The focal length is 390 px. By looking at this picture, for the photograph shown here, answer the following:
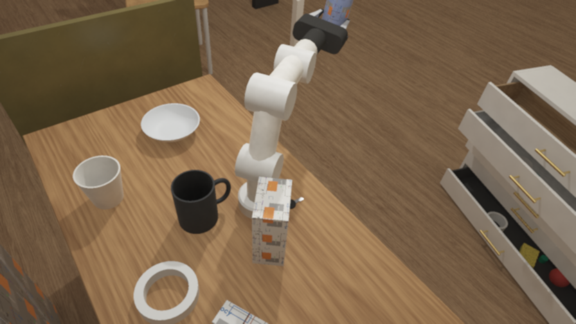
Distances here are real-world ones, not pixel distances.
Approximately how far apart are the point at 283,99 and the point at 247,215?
27.5 cm

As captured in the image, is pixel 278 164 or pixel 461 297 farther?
pixel 461 297

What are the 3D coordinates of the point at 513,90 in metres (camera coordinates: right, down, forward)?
(0.904, -0.287, 1.546)

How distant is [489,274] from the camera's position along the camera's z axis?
5.219 feet

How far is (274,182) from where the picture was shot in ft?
2.245

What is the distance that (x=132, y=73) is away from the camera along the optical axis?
3.593ft

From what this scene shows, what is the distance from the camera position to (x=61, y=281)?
4.787ft

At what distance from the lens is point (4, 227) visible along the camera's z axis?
1.605 meters

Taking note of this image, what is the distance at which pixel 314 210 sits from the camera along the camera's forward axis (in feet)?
2.727

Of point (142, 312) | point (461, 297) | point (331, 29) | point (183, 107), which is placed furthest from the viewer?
point (461, 297)

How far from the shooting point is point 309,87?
2.437m

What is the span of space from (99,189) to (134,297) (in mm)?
223

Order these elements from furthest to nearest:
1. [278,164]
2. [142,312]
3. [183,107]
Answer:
[183,107], [278,164], [142,312]

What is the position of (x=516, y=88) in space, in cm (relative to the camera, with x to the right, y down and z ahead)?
(91.5, -29.5, 154.3)

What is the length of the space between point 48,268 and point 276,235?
126.3 cm

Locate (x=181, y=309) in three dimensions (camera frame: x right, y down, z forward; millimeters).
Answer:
(-177, 246, 642)

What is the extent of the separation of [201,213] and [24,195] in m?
1.420

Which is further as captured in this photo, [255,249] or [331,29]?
[331,29]

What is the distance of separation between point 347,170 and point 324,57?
42.36 inches

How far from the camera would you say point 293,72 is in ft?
2.441

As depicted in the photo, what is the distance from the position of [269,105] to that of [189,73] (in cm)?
64.7

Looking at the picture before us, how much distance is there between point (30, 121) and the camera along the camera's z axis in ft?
3.292
